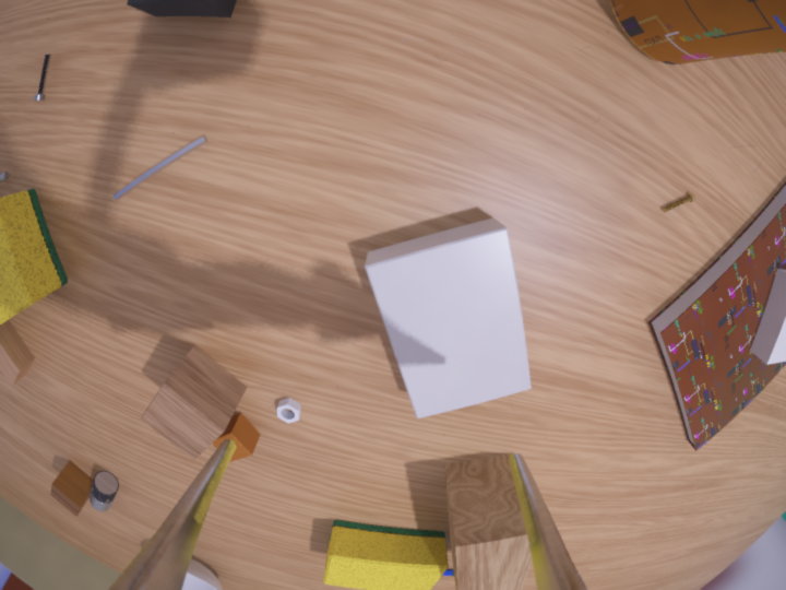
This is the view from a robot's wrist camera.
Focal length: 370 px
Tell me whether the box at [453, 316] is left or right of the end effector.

right

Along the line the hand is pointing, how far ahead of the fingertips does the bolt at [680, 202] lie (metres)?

~0.080 m

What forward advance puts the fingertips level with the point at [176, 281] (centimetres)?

~7.3 cm

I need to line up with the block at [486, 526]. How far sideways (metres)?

right by 0.061 m

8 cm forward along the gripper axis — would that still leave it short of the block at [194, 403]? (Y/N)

N

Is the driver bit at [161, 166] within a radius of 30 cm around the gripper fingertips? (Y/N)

Y

